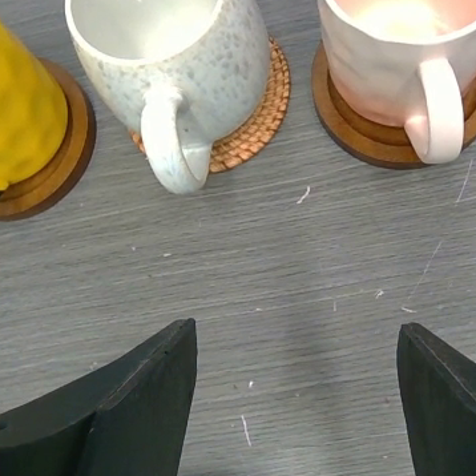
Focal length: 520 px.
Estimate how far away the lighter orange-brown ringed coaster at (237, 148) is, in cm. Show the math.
True span ≈ 7.7 cm
Edges: (229, 169), (287, 60)
Span in the image = √((287 - 229)² + (169 - 60)²) = 123 px
Depth = focal length · true span / span in the image = 520 · 7.7 / 123 = 32.6 cm
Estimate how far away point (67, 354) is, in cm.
30.4
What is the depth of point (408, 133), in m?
0.271
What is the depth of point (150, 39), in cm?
28.5
